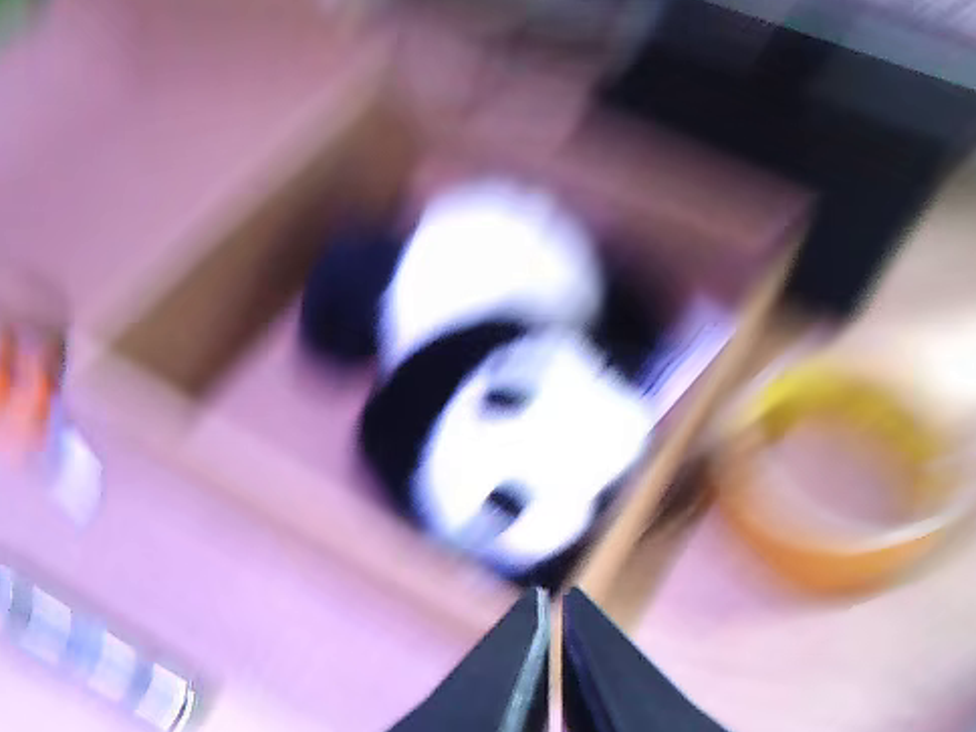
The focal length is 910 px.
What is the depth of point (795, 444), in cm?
39.3
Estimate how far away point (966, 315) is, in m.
0.453
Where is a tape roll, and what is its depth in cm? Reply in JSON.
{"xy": [829, 555], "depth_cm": 33.0}
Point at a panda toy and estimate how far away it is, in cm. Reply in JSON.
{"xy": [507, 420], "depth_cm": 31.1}
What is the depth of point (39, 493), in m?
0.389
